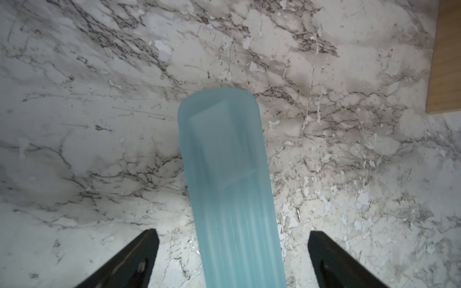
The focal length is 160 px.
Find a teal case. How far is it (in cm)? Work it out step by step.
Position in the image: (221, 137)
Edges: (189, 197), (270, 185)
Span in pixels = √((270 - 189)² + (197 - 185)²) = 82 px
Actual span ≈ 8.5 cm
Depth = focal length · actual span / span in pixels = 160 · 8.5 / 82 = 16.6 cm
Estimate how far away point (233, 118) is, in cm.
16.1
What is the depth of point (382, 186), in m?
0.233
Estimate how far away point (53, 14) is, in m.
0.121
